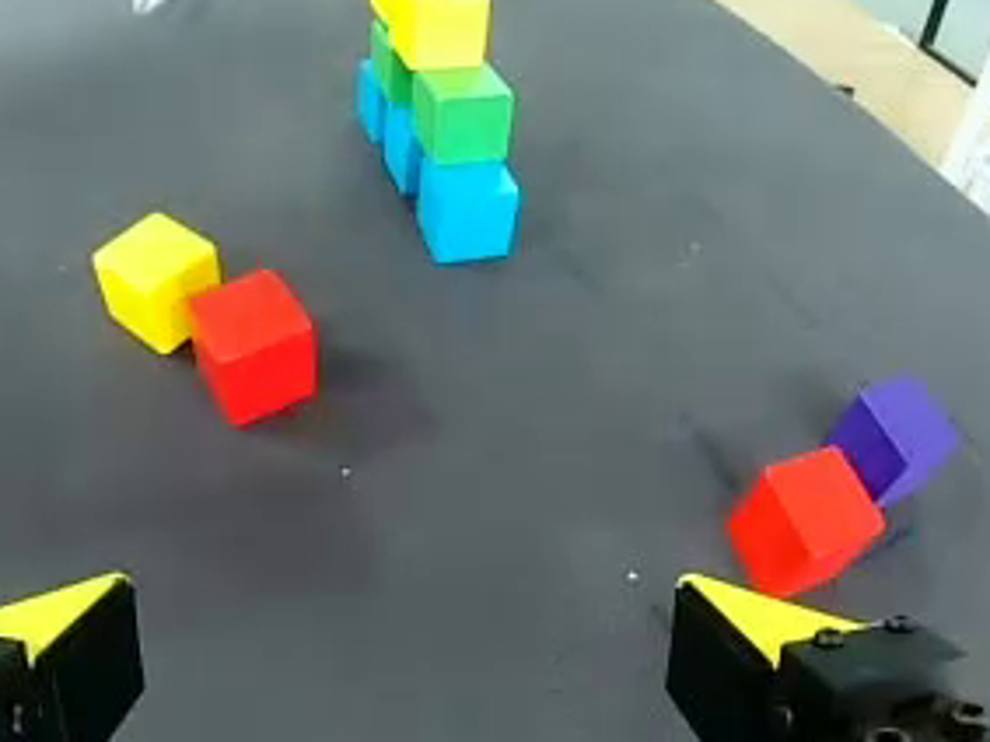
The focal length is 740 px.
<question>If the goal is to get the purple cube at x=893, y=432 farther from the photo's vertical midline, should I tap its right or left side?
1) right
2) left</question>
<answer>2</answer>
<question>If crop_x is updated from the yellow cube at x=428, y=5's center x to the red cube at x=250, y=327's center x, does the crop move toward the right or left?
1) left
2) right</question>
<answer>1</answer>
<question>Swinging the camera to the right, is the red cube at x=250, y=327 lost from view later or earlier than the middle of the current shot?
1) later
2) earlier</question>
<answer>2</answer>
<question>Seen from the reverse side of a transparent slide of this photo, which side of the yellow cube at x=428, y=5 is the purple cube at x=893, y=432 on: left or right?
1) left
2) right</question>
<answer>1</answer>
